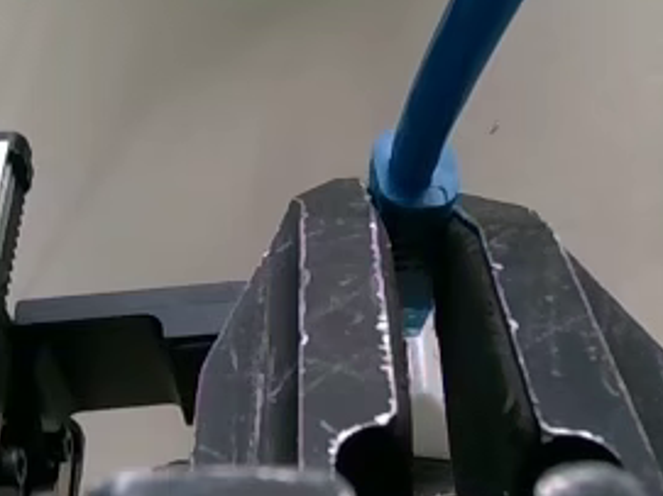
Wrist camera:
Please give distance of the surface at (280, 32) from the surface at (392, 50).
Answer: 0.036 m
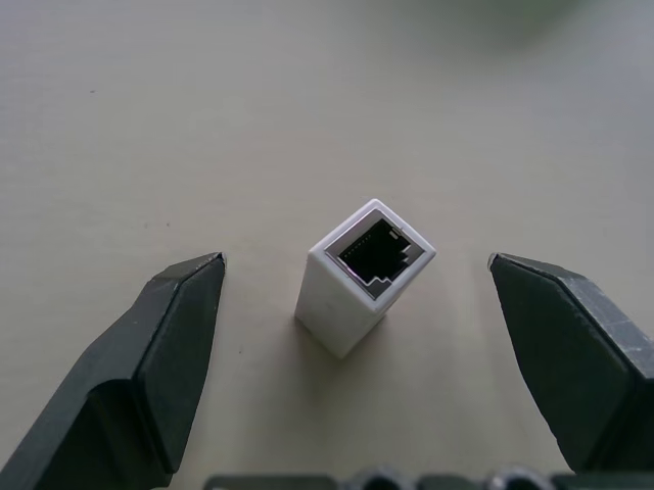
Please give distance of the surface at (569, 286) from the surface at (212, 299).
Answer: 0.072 m
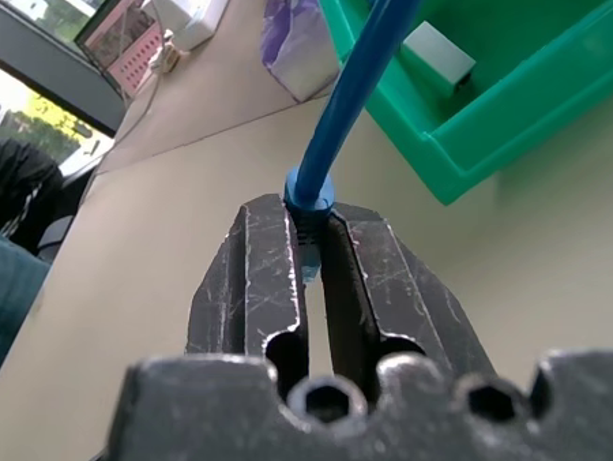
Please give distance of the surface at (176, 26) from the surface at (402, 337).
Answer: 0.586 m
